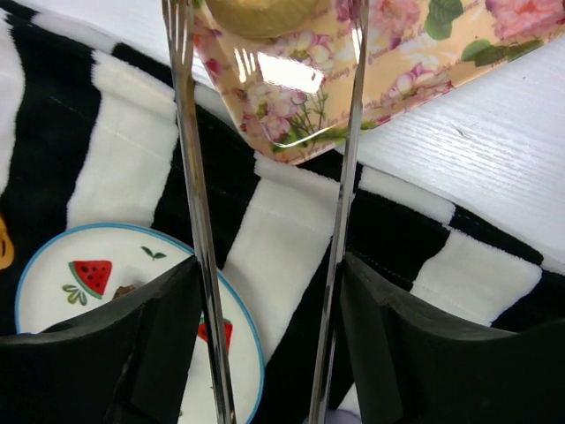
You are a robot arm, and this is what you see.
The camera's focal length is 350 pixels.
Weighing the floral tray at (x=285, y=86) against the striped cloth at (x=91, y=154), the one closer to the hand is the floral tray.
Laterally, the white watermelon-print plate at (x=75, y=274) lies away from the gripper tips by 15.5 centimetres to the left.
